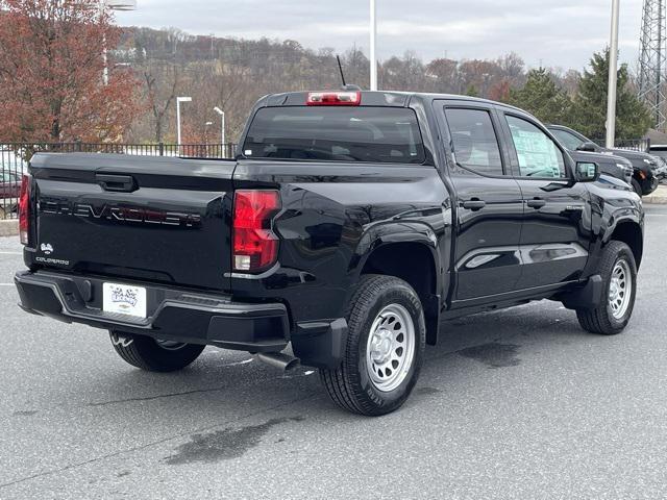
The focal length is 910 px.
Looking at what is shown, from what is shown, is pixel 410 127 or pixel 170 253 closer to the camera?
pixel 170 253

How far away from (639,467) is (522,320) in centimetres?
385

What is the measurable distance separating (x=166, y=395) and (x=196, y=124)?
6200 cm

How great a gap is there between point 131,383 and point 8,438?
46.6 inches

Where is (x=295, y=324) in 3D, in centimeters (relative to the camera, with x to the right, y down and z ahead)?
(-20, 39, 470)

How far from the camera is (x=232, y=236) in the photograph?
447 cm

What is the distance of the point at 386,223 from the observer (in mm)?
5102

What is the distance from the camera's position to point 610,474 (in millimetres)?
4293

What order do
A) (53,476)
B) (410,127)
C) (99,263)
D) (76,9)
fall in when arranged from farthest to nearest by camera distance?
1. (76,9)
2. (410,127)
3. (99,263)
4. (53,476)

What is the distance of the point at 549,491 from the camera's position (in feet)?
13.4

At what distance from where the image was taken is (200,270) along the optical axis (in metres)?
4.58

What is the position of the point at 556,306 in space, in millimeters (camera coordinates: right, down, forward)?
(2189, 559, 8938)

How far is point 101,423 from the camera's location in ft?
16.4

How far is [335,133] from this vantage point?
6.14 metres

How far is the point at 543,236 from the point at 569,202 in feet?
1.50

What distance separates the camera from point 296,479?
4.17 metres

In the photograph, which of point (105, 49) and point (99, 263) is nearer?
point (99, 263)

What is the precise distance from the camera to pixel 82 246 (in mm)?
4988

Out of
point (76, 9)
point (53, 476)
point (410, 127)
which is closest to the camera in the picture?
point (53, 476)

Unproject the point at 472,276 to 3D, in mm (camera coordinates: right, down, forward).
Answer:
(912, 174, 5953)

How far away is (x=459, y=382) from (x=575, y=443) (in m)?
1.33

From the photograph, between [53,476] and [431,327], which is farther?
[431,327]

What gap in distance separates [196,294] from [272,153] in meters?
2.08
